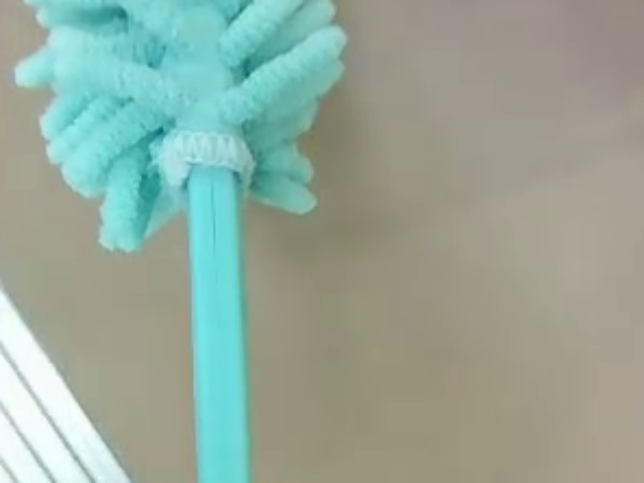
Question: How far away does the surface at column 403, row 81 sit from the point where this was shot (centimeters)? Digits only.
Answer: 38.2

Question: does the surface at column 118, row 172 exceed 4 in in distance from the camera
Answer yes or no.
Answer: yes

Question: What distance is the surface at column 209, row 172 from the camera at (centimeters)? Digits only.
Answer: 13.5

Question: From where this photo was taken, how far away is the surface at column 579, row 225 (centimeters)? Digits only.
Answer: 39.1

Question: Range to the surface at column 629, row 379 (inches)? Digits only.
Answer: 15.9

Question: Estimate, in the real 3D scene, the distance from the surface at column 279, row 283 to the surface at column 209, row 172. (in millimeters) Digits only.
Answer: 269

